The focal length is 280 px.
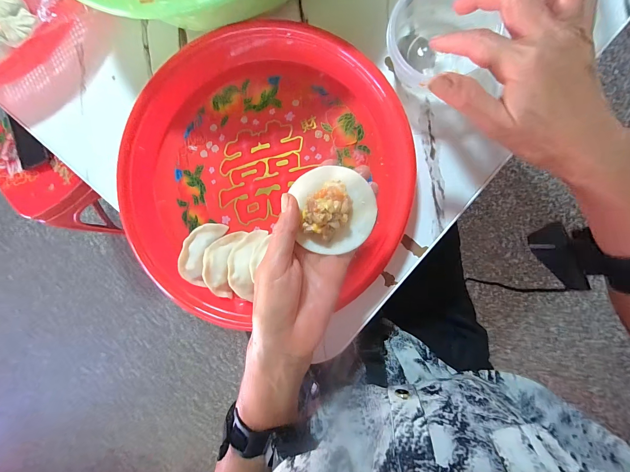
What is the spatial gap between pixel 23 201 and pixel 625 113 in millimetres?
1656

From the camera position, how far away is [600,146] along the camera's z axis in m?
0.191

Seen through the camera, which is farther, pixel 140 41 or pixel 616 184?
pixel 140 41

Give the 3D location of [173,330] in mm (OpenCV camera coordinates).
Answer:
(-536, 357, 1047)

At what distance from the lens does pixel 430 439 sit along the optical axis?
0.193m

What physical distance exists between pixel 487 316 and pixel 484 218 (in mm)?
319

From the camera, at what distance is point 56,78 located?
35.2 centimetres

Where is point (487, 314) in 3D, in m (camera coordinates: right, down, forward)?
(0.559, 0.253, 0.899)

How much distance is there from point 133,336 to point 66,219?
0.567 meters

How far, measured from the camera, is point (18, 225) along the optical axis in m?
1.158

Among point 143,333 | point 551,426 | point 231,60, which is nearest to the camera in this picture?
point 551,426

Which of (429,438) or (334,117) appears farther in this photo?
(334,117)

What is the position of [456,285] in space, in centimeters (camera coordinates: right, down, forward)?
(24.0, 8.4, 46.9)

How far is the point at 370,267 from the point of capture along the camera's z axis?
28.1 centimetres

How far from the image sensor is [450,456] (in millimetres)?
182

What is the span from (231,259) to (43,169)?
692mm

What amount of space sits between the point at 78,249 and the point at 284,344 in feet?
4.157

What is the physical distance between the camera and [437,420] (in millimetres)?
204

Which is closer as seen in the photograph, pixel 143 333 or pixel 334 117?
pixel 334 117

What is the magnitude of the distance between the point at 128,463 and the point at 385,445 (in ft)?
4.670

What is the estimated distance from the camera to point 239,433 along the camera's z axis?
9.83 inches

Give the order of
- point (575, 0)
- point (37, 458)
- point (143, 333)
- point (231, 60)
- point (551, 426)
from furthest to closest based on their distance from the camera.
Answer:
point (37, 458) > point (143, 333) > point (231, 60) > point (551, 426) > point (575, 0)

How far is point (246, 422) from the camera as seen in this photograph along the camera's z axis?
248 mm
